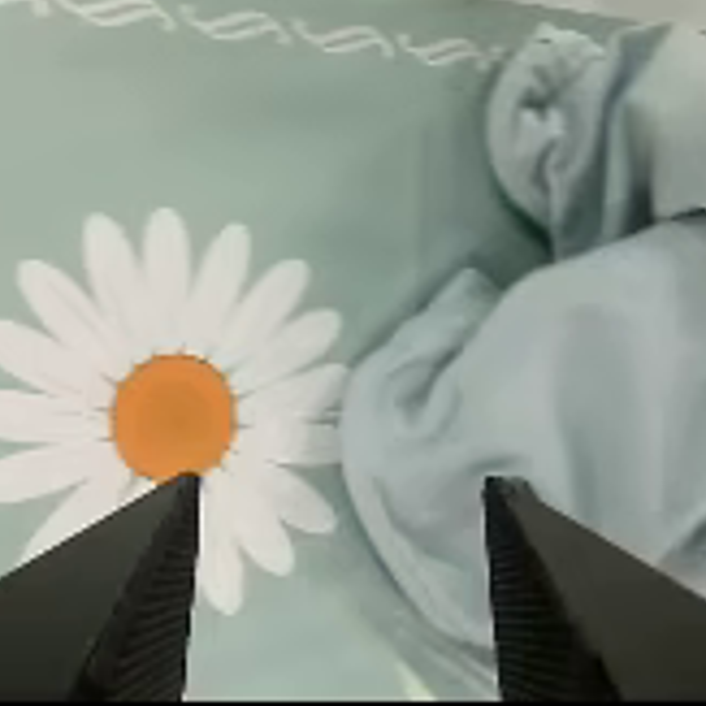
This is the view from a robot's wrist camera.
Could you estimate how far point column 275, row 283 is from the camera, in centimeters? 31.3 cm.
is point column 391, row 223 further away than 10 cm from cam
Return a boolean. True
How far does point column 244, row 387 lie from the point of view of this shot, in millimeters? 311 mm.
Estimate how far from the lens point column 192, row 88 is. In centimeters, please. 29.6 cm.
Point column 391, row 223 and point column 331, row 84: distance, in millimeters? 46 mm.
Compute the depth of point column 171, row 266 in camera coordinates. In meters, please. 0.298 m.
